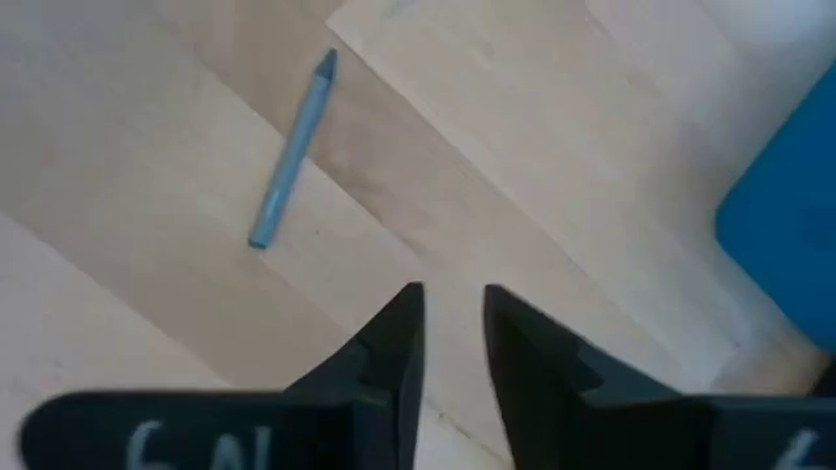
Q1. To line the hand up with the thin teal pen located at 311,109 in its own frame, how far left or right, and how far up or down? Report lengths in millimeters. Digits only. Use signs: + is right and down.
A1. (-55, -42)

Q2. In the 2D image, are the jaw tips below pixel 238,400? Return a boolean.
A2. false

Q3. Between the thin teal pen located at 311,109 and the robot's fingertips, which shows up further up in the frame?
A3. the thin teal pen located at 311,109

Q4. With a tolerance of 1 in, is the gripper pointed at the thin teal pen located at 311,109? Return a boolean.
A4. false

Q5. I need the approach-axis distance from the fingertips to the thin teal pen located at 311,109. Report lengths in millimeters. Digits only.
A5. 90

